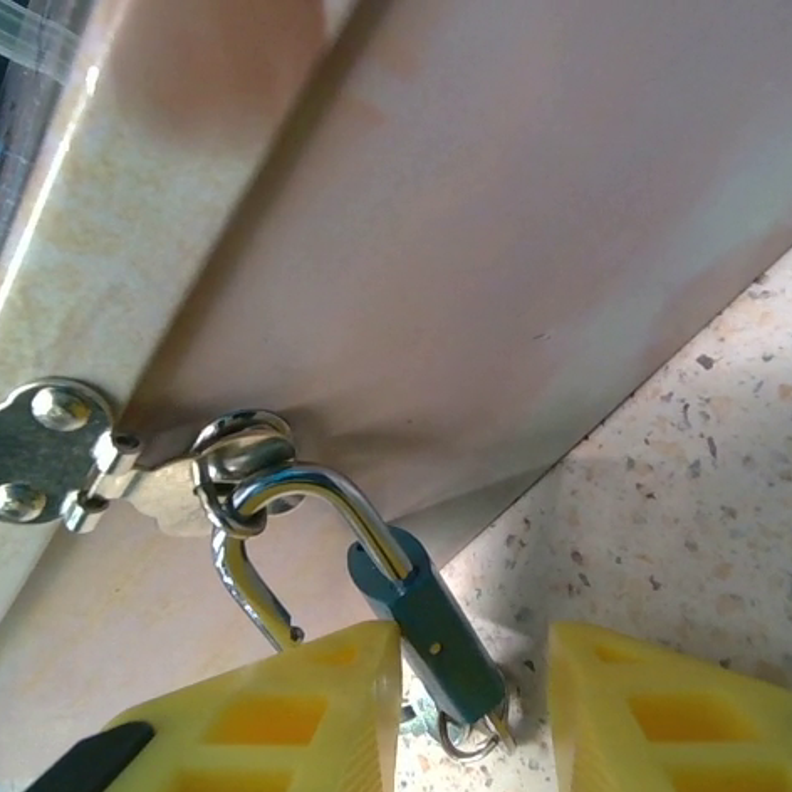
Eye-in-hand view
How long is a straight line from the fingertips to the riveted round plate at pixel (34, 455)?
2.4 in

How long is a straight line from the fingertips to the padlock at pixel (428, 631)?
0.3 in

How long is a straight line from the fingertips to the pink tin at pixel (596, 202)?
2.5 in

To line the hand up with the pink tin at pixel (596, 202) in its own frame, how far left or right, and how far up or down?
right: 0.6 in, then up: 2.4 in

